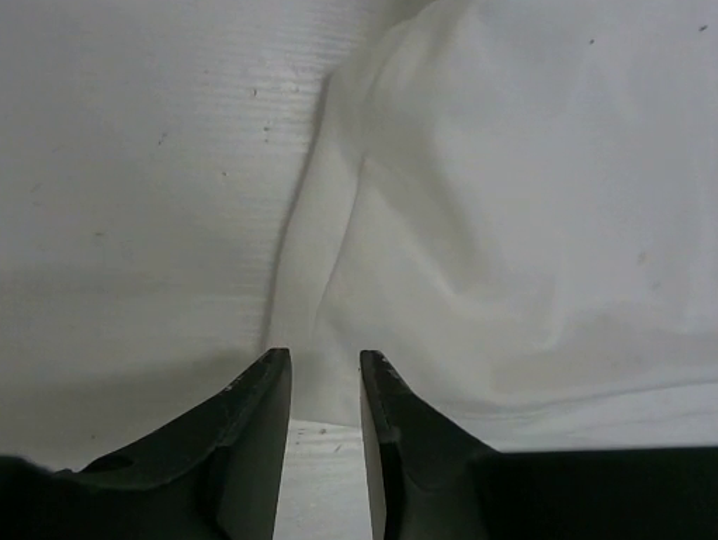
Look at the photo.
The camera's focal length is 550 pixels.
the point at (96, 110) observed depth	146 millimetres
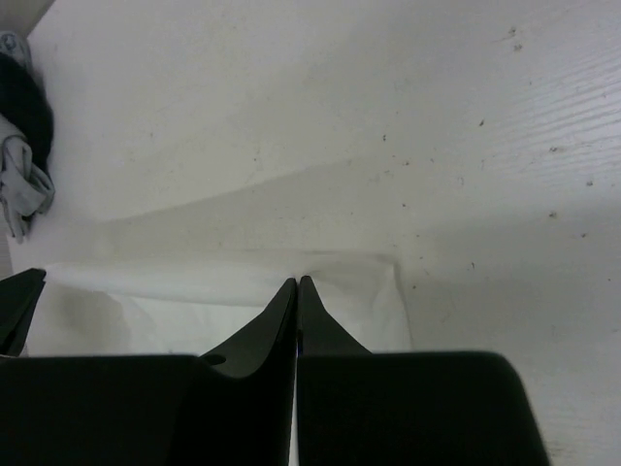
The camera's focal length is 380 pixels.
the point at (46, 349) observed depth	559 millimetres
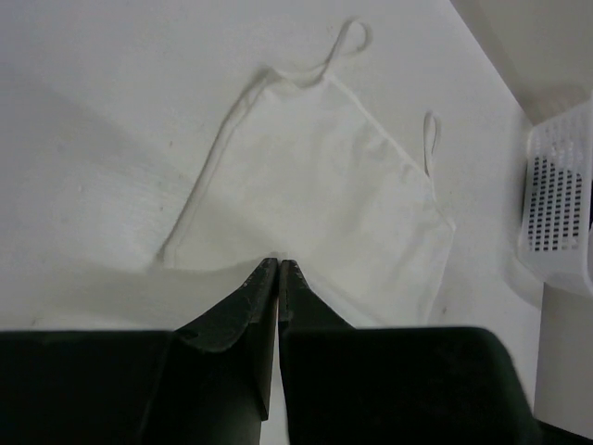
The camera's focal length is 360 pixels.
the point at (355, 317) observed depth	364 millimetres
